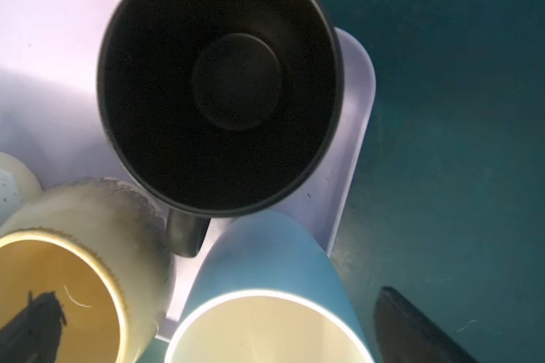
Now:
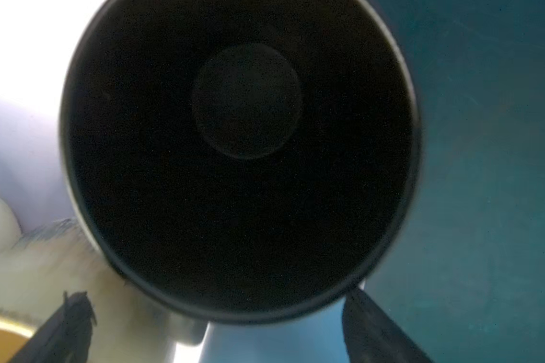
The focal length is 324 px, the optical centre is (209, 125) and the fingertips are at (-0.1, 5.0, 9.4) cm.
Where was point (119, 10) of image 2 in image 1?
[136, 1]
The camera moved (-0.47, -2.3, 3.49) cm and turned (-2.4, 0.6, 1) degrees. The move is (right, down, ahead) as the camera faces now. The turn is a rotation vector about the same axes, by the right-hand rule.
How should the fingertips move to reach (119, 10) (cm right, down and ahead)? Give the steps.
Match in image 1: (136, 1)
Lens distortion: small, but non-square pixels can throw off triangulation
Estimated depth ≈ 8.3 cm
Right of the camera = (x − centre x) × depth ÷ focal length = (119 − 209) × 8.3 ÷ 324 = -2.3 cm
Down from the camera = (y − centre y) × depth ÷ focal length = (10 − 125) × 8.3 ÷ 324 = -2.9 cm
From the fingertips = (right, down, depth) − fingertips = (-2.3, -2.9, 8.3) − (-0.1, 5.0, 9.4) = (-2.2, -7.9, -1.1) cm
Between the fingers? no
